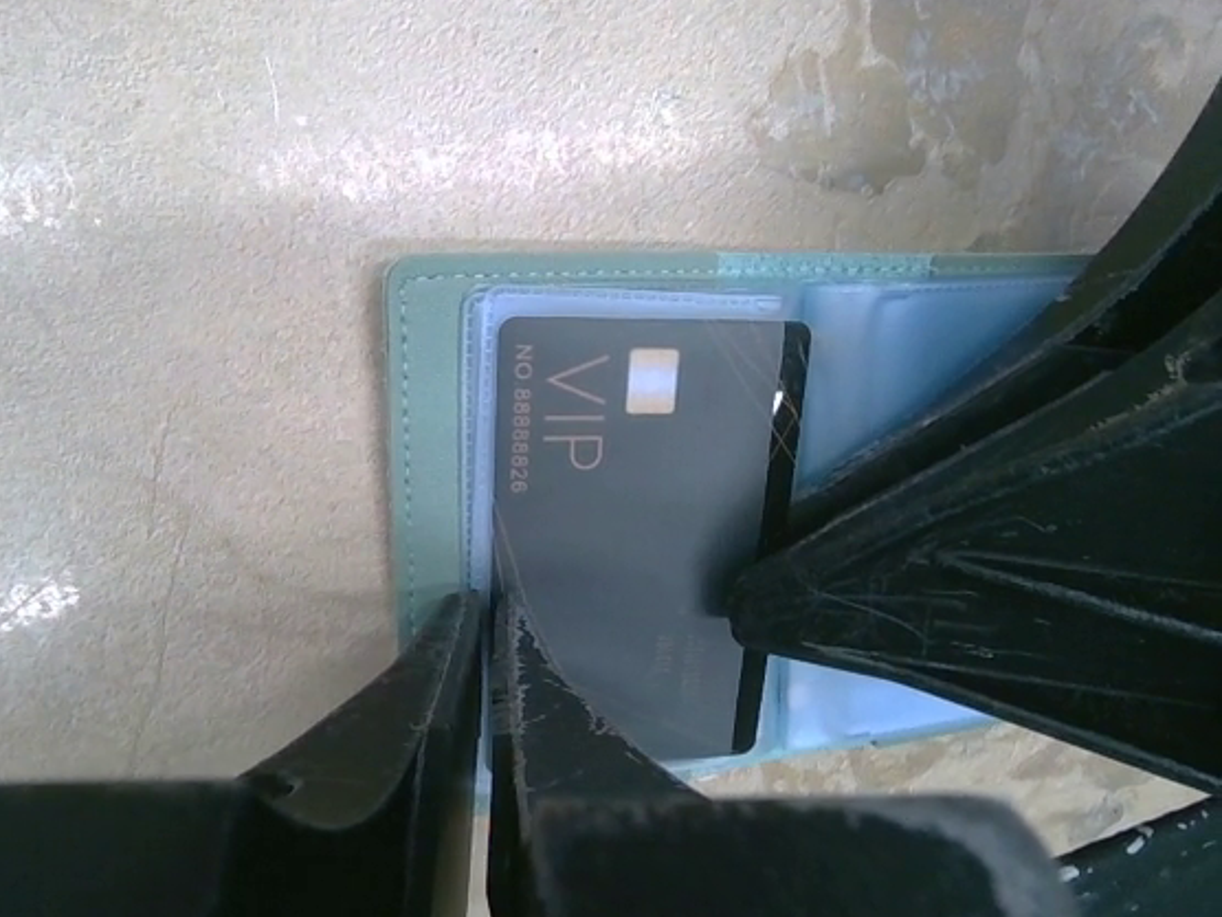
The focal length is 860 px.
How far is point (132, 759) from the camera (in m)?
0.144
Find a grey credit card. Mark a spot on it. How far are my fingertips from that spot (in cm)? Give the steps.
Where the fingertips would meet: at (485, 617), depth ≈ 14.8 cm
Grey credit card: at (642, 434), depth ≈ 14.9 cm
Ahead = object depth − fingertip depth = 14.9 − 14.8 = 0.1 cm
Right of the fingertips ≈ 2.7 cm
Down from the fingertips ≈ -3.2 cm
Total distance = √(ahead² + right² + down²) = √(0.1² + 2.7² + (-3.2)²) = 4.2 cm
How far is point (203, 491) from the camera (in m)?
0.138
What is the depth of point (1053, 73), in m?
0.166
